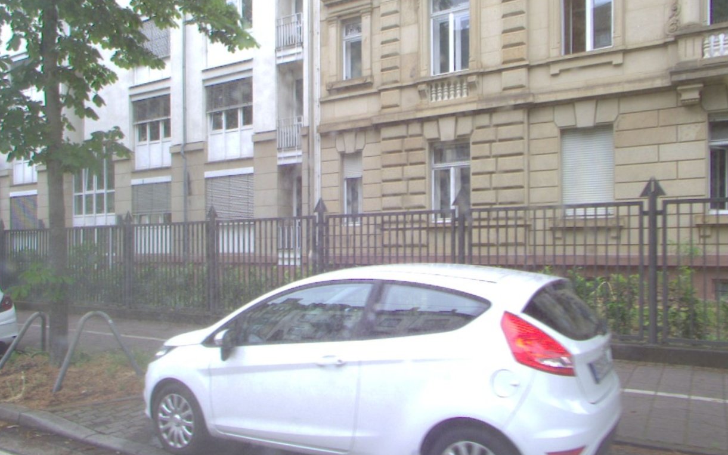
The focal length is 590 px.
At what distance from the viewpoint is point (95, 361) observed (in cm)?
708

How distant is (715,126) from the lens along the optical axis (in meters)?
12.5

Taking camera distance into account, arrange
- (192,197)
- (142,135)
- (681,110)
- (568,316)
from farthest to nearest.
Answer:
1. (142,135)
2. (192,197)
3. (681,110)
4. (568,316)

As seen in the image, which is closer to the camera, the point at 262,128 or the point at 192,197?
the point at 262,128

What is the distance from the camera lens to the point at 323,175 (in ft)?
56.3

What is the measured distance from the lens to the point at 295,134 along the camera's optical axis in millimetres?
17801

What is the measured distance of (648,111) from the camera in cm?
1278

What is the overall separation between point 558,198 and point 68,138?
1039cm

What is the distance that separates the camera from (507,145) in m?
14.1

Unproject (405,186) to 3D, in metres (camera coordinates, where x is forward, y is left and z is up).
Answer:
(15.54, -1.08, 1.02)

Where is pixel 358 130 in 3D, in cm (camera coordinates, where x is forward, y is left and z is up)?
(1656, 15, 261)

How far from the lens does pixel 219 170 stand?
19.3 metres

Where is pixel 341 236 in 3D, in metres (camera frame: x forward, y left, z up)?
(16.76, 0.65, -0.25)

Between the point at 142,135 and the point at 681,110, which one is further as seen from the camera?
the point at 142,135

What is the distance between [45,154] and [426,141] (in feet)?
33.0

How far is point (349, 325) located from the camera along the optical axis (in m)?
5.45

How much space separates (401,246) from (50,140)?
997 cm

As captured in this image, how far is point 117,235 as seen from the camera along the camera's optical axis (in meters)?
21.7

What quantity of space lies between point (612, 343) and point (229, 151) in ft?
55.5

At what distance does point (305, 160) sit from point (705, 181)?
10290 millimetres

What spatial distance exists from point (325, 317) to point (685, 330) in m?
4.86

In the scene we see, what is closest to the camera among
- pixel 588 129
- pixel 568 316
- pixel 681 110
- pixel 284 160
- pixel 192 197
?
pixel 568 316

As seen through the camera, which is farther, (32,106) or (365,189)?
(365,189)
